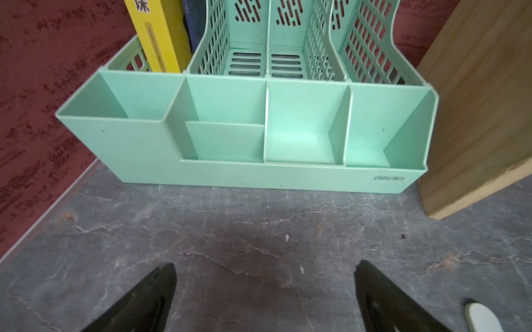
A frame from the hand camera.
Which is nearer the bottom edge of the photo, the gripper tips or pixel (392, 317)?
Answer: pixel (392, 317)
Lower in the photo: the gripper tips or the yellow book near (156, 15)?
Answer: the gripper tips
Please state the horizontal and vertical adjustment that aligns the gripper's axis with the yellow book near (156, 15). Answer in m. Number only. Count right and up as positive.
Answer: (-0.118, +0.132)
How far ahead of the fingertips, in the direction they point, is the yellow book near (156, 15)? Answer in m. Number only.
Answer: 0.188
